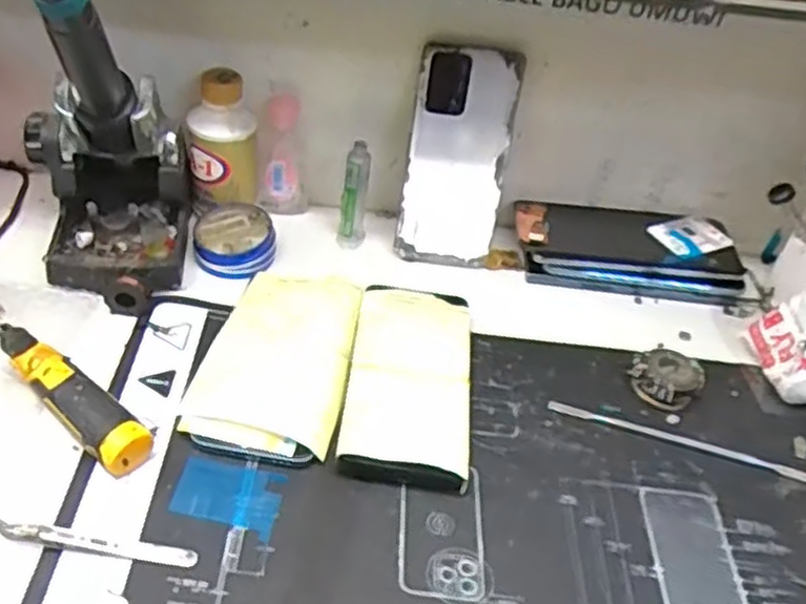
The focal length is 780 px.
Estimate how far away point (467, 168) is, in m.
0.59
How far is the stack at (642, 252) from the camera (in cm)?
63.2
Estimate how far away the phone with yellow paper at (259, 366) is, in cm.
52.6
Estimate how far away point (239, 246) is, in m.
0.59
